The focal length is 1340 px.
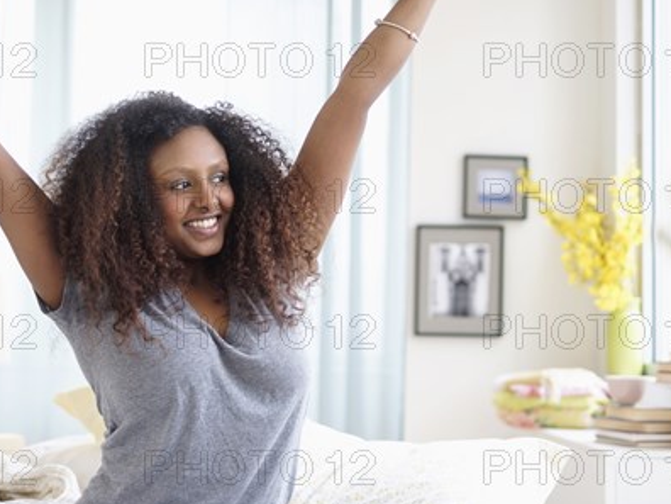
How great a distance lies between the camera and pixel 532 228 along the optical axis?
4.72m

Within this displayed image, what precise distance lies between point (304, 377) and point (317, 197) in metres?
0.33

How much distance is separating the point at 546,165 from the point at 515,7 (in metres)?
0.58

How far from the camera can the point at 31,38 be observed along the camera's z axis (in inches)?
188

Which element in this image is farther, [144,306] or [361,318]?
[361,318]

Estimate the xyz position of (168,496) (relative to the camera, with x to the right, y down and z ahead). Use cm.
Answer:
(-22, 32, 177)

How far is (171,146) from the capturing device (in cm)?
196

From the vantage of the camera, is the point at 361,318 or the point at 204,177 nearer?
the point at 204,177

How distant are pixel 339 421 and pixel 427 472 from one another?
2294mm

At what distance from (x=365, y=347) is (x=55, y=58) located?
1.50 m

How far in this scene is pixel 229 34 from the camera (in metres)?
4.77

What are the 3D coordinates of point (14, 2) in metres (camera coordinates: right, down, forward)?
(-1.15, -0.89, 4.80)

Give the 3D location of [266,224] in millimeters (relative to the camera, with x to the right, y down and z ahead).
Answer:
(-103, -41, 2008)

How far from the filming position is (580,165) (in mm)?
4765

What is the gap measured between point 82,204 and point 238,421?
394 millimetres

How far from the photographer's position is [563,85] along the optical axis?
15.7 ft

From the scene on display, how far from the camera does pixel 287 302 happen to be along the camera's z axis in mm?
1981

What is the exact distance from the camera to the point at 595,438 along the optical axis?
3.90m

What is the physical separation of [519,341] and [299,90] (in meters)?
1.17

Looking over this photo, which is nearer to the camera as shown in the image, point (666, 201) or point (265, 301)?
point (265, 301)

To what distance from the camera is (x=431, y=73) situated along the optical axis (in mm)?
4749
